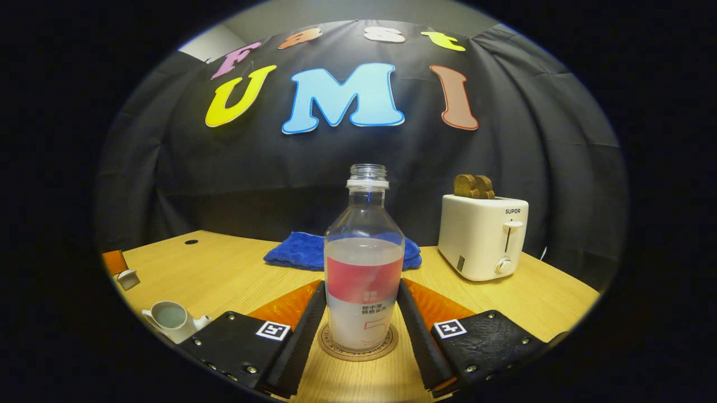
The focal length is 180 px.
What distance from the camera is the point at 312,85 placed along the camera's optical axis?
0.410 m

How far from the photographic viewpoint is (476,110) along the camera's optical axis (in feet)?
1.315

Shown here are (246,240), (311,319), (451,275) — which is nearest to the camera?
(311,319)

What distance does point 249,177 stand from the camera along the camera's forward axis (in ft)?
1.484

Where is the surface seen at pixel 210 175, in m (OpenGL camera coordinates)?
(-0.518, 0.121, -0.455)

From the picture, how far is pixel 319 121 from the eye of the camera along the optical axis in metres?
0.425

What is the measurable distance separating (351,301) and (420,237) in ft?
1.310

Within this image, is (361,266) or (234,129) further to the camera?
(234,129)

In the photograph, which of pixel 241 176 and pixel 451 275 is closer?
pixel 451 275

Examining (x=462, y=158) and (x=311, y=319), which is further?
(x=462, y=158)

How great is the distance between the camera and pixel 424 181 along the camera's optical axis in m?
0.440

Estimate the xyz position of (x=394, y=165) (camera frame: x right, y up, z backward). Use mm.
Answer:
(89, 117, -437)

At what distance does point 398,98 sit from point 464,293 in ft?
1.767

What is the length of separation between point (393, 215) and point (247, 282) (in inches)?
15.01

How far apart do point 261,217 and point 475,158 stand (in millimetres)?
660

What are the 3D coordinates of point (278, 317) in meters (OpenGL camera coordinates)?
(-0.047, -0.073, -0.077)

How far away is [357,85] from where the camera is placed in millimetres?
408

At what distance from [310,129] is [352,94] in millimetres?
164

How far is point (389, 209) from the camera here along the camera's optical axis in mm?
457

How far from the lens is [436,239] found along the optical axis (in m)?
0.457

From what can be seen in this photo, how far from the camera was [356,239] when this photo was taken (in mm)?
103

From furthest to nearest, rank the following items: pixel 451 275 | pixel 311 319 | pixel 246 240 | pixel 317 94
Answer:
pixel 246 240, pixel 317 94, pixel 451 275, pixel 311 319

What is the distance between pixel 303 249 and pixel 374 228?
0.322 meters
